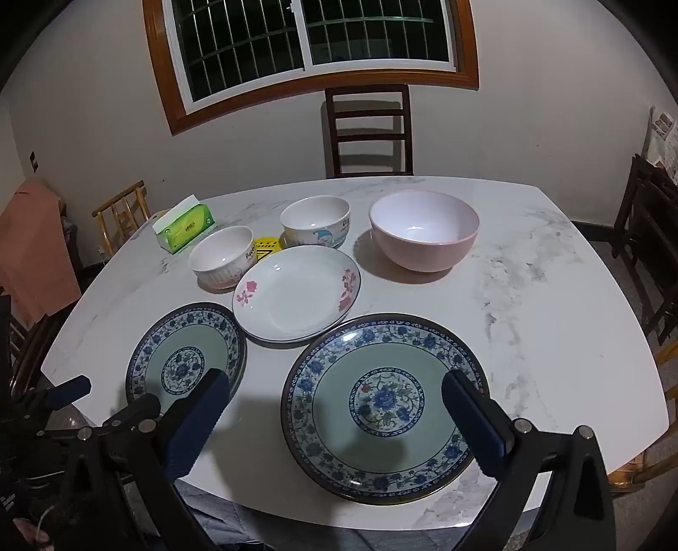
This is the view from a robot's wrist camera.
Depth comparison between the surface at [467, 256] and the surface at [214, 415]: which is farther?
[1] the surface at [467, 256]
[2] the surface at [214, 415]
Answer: 1
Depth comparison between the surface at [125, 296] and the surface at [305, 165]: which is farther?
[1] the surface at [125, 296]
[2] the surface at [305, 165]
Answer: 2
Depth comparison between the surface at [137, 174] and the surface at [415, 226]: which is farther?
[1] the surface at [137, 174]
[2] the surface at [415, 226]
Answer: 1
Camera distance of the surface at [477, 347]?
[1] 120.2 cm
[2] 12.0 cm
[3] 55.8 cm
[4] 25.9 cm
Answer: 4
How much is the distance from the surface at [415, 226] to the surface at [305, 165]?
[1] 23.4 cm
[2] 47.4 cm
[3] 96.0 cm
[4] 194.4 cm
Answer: 3
